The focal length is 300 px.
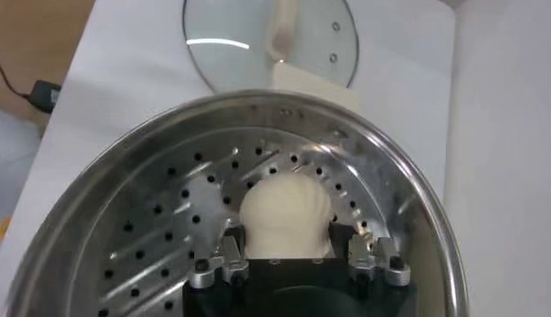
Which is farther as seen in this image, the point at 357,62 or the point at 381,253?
the point at 357,62

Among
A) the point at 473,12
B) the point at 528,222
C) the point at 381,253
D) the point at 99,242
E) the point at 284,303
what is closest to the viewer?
the point at 284,303

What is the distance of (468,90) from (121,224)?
0.59 m

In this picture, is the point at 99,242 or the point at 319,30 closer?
the point at 99,242

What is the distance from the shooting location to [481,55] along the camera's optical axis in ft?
1.73

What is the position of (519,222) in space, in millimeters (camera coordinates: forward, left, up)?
(410, -343, -89)

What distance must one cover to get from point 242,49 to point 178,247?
0.31 m

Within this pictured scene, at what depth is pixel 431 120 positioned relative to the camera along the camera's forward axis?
527 mm

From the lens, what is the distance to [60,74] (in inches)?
40.25

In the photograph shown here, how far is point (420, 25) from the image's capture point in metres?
0.56

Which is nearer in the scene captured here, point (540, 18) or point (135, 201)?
point (135, 201)

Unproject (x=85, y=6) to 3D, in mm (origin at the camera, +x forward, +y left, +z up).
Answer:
(1084, 696, 557)

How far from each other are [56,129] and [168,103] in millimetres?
136

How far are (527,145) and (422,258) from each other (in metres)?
0.31

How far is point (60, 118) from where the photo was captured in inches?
14.30

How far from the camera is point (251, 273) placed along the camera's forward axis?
15.2cm

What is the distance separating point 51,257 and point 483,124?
59.0cm

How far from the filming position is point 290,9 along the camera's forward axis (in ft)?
1.31

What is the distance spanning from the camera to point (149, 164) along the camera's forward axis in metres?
0.23

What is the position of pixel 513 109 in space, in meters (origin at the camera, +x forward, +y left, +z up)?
(0.455, -0.369, 0.076)

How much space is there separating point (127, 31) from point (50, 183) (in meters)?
0.22

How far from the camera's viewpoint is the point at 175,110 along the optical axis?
8.48 inches

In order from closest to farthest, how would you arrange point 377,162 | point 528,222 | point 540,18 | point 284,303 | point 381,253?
point 284,303 < point 381,253 < point 377,162 < point 528,222 < point 540,18
